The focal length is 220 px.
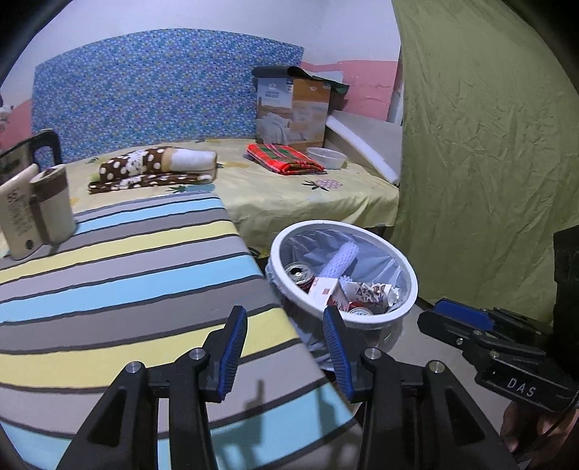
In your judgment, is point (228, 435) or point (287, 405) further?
point (287, 405)

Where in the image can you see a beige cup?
[54,203]

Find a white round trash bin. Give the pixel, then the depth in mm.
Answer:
(365, 320), 245 mm

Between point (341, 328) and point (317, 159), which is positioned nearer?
point (341, 328)

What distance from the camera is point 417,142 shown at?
0.816 meters

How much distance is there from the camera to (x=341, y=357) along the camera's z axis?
7.9 cm

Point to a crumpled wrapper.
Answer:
(372,291)

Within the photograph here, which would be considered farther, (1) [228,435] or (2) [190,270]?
(2) [190,270]

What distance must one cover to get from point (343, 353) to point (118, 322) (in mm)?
241

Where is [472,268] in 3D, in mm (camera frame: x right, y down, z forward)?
(810, 62, 726)

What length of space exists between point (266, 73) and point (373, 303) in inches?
54.58

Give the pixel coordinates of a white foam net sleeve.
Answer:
(341, 260)

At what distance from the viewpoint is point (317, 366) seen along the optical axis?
20.0 cm

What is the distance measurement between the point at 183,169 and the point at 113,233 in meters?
0.459

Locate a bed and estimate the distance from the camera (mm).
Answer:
[290, 192], 748 mm

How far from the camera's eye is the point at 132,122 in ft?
3.086

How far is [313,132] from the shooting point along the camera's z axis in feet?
4.056

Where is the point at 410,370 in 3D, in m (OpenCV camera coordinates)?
(0.048, 0.045, 0.069)

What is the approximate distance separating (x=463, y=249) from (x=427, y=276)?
0.780 feet

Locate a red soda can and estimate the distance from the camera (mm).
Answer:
(300, 273), 325 mm

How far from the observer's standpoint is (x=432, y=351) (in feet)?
2.569

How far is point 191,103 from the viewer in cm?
108.1

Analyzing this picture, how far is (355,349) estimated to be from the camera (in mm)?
81
